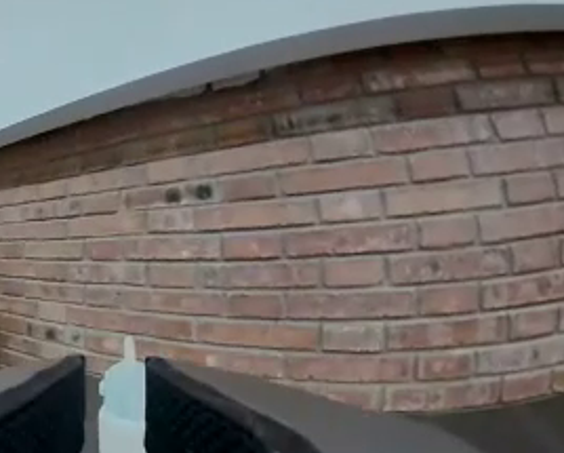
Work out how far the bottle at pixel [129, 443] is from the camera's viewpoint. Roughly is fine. Around 12 inches
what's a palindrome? A palindrome is a word or phrase that reads the same forwards and backwards, like "level".
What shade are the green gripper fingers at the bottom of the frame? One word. Black
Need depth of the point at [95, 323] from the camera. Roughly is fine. Around 26 inches
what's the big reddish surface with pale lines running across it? a brick wall
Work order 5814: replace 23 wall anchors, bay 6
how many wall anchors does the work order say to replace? 23 wall anchors
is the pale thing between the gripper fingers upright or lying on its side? upright
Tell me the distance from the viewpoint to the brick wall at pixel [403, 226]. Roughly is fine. Around 25 inches
